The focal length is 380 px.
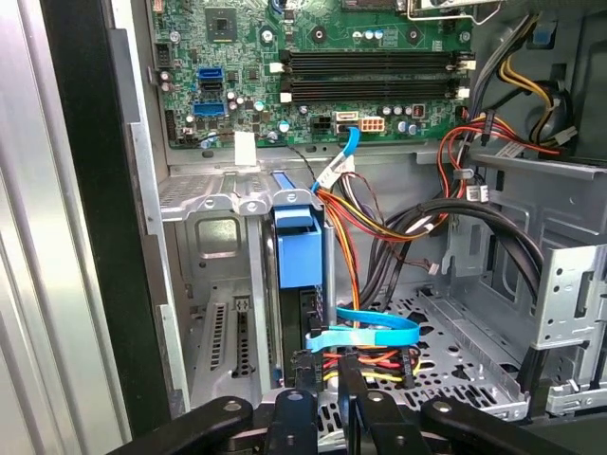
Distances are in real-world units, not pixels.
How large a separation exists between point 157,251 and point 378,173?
0.233 meters

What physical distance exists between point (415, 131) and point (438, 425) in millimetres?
263

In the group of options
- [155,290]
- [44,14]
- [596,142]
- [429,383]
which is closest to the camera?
[44,14]

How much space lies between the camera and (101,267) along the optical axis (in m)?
0.152

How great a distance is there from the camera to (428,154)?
0.335m

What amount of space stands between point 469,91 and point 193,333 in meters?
0.311

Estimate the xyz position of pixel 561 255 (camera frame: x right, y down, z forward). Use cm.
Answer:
(14.0, 1.3, 20.1)

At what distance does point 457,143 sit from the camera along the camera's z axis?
327 millimetres

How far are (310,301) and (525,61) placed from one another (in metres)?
0.304

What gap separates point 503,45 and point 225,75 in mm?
227

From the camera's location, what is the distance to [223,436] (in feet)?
0.314

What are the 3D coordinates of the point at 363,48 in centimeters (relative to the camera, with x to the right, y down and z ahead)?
(4.8, -14.6, 29.7)

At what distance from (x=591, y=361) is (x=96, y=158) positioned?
291 millimetres

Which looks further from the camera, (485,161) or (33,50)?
(485,161)

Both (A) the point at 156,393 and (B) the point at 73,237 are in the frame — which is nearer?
(B) the point at 73,237

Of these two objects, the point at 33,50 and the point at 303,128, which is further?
the point at 303,128

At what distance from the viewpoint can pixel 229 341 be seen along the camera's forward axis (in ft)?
0.910

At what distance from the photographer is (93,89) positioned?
0.135m

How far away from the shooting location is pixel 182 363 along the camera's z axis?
0.178m

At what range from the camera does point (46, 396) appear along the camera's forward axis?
0.493 ft

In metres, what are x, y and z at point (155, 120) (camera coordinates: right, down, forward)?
(-0.109, -0.082, 0.274)

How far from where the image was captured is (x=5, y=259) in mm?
131

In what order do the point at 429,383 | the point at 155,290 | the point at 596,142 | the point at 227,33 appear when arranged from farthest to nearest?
the point at 596,142
the point at 227,33
the point at 429,383
the point at 155,290
